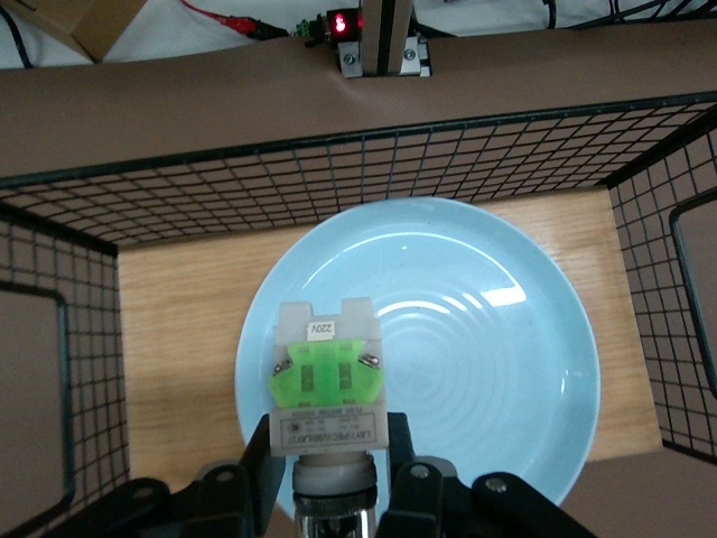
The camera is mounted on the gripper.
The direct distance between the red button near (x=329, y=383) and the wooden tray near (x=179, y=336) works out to 13.5 cm.
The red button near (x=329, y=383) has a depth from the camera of 13.9 cm.
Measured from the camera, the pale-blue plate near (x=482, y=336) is 24.2 cm away.
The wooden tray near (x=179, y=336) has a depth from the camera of 23.9 cm.
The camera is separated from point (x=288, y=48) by 42.8 cm.
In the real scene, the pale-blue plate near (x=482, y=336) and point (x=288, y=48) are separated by 34.7 cm, point to point.
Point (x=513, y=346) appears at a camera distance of 24.1 cm.
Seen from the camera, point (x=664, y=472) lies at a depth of 38.4 cm.
